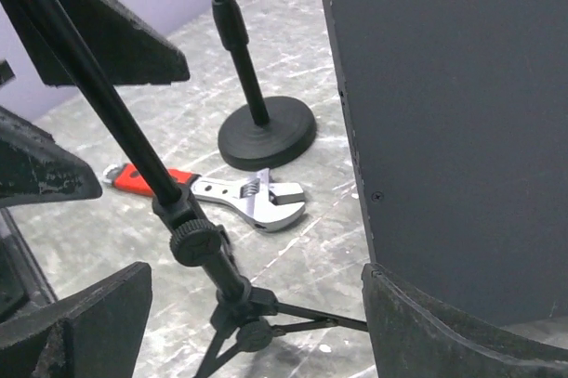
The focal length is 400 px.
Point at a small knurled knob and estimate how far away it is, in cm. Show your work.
Location: (195, 241)
Edge pixels: (175, 258), (215, 225)
Apparent size = √((215 - 175)² + (258 - 225)²) = 52 px
Real size ≈ 2.2 cm
Depth = focal length · real size / apparent size = 400 · 2.2 / 52 = 16.9 cm
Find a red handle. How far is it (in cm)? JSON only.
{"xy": [130, 183], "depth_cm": 43.7}
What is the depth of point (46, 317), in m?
0.09
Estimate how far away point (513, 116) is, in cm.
17.6
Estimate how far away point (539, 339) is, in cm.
25.0
